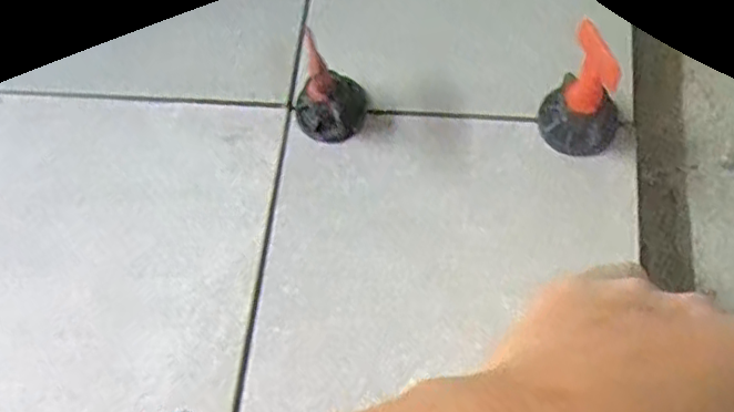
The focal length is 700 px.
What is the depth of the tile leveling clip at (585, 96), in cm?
28.2
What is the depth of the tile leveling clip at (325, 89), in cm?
29.7
